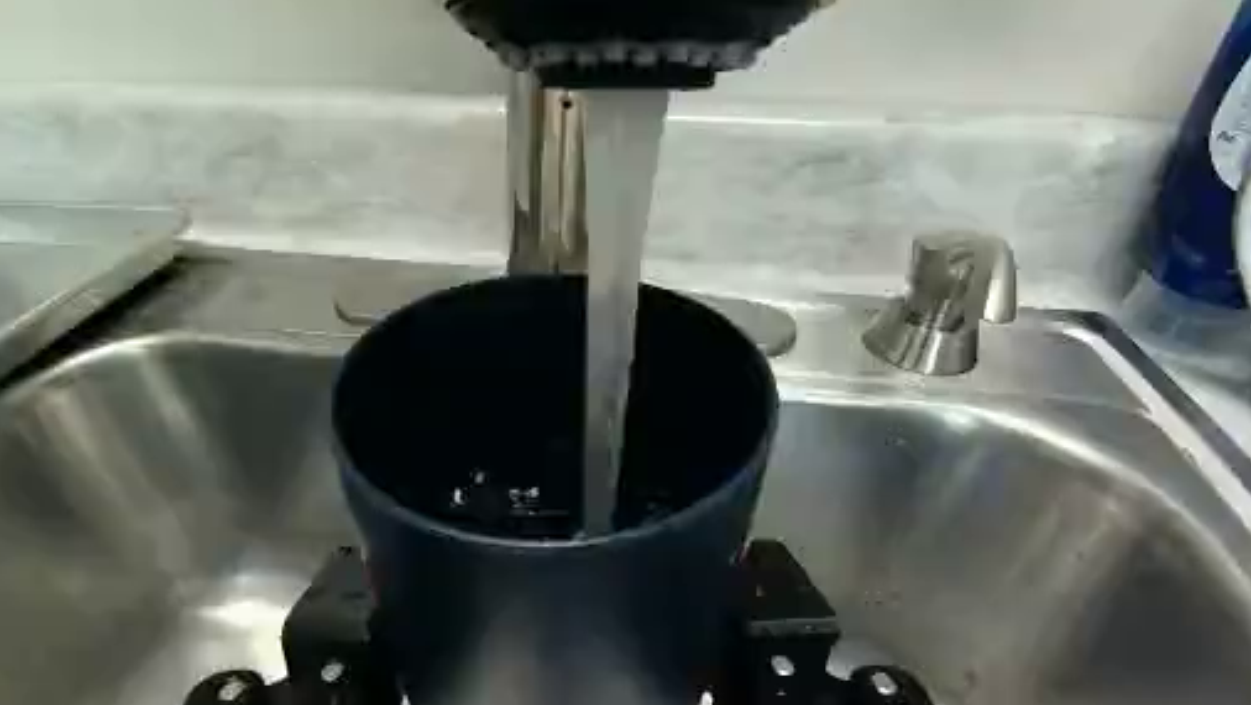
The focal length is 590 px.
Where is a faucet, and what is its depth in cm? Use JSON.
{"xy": [920, 332], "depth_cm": 29.3}
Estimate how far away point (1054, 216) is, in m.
0.333
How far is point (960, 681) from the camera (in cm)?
32.6
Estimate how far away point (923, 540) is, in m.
0.310
